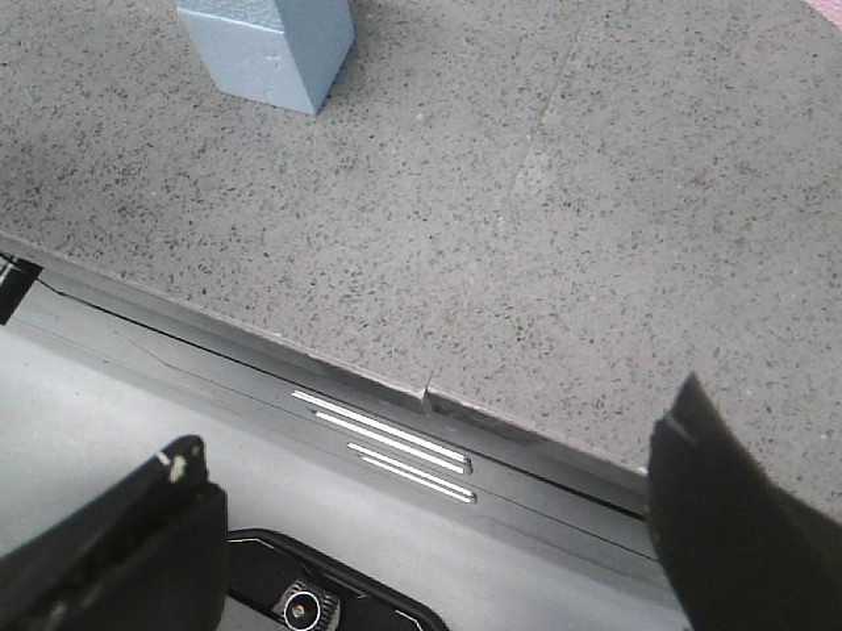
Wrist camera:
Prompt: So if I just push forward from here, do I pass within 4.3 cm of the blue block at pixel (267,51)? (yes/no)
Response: no

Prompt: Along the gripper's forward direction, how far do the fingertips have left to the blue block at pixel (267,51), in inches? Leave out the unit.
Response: 9.5

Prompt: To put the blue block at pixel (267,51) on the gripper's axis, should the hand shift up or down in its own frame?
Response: up

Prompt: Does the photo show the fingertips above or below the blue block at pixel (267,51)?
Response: below

